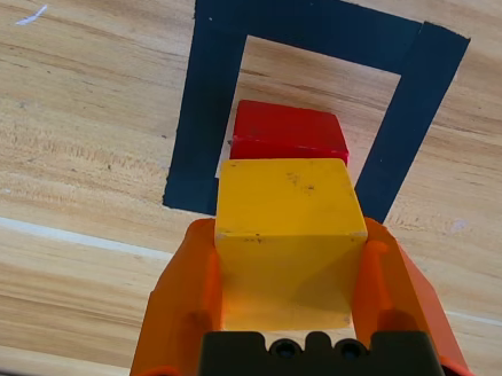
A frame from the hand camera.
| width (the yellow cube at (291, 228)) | 1.6 inches |
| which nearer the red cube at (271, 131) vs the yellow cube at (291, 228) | the yellow cube |
